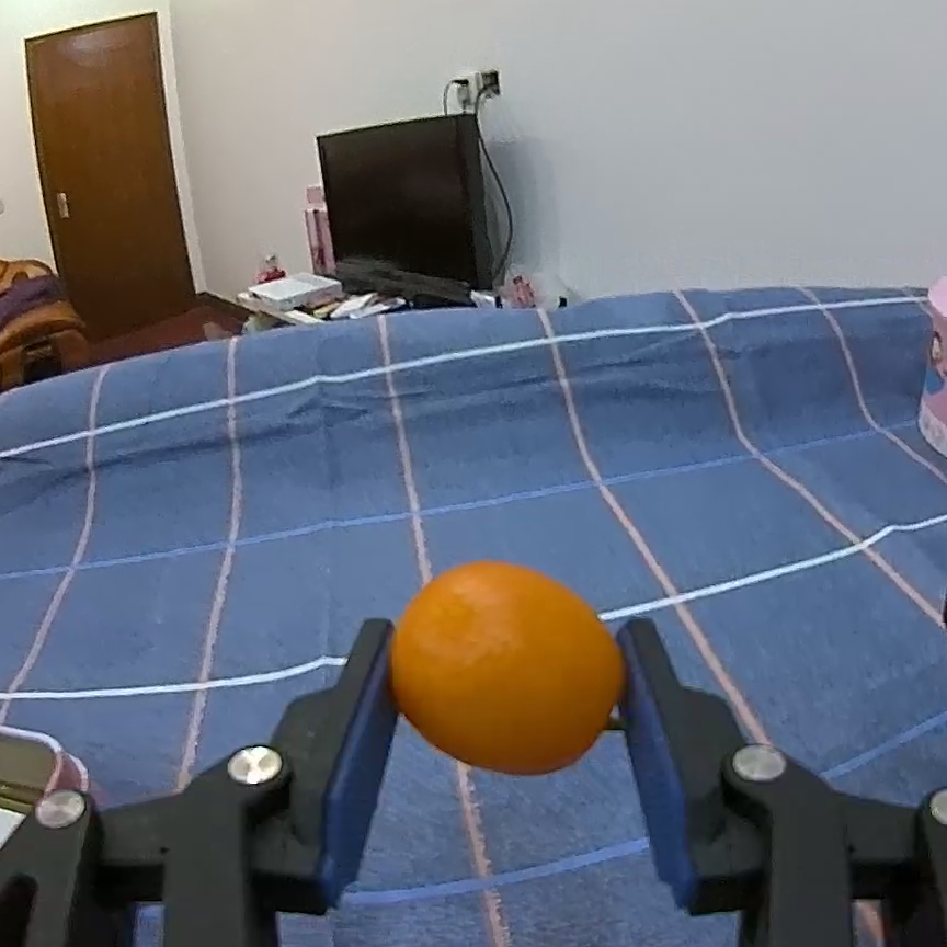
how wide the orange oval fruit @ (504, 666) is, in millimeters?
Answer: Approximately 37 mm
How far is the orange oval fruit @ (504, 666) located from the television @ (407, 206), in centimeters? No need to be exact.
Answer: Approximately 176 cm
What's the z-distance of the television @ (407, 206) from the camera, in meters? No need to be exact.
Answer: Approximately 1.67 m
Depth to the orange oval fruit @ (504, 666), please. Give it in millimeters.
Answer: Approximately 95 mm
